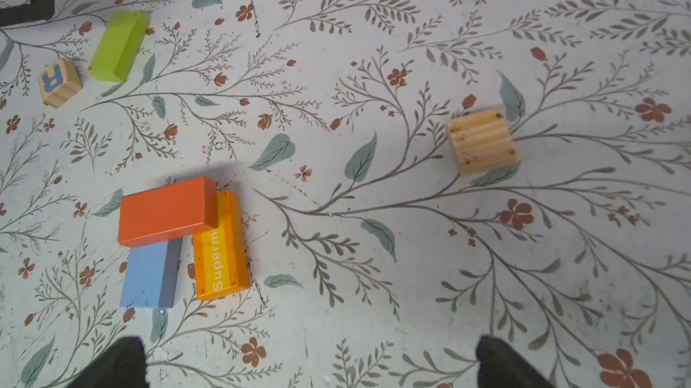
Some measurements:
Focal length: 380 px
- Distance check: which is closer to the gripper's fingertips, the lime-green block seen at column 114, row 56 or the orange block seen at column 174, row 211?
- the orange block
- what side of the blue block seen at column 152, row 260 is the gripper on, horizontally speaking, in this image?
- right
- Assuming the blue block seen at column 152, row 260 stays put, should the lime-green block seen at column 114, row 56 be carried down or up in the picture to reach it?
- down
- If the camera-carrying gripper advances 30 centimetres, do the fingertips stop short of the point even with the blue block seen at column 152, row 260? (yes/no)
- no
